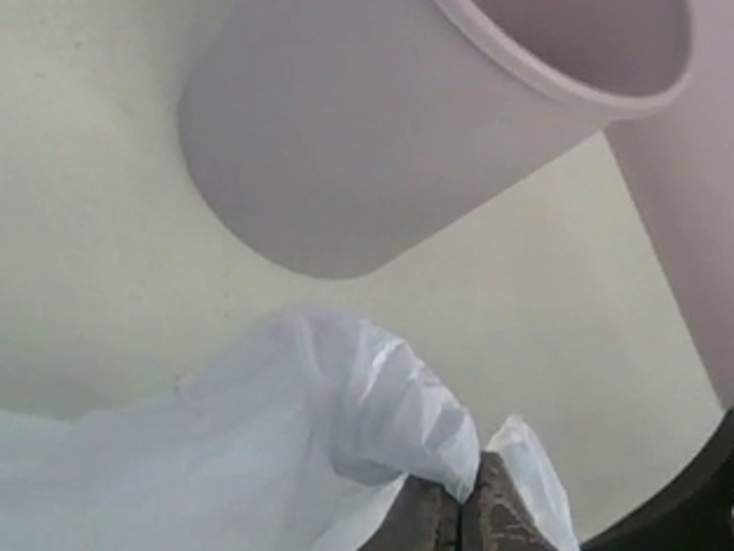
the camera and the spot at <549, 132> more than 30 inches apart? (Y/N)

N.

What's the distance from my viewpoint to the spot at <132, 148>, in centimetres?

67.3 centimetres.

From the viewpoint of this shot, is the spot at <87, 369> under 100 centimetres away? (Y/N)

Y.

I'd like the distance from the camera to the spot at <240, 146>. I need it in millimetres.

639 millimetres.

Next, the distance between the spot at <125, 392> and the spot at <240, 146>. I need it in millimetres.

165 millimetres.

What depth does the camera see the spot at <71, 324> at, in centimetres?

59.6 centimetres.

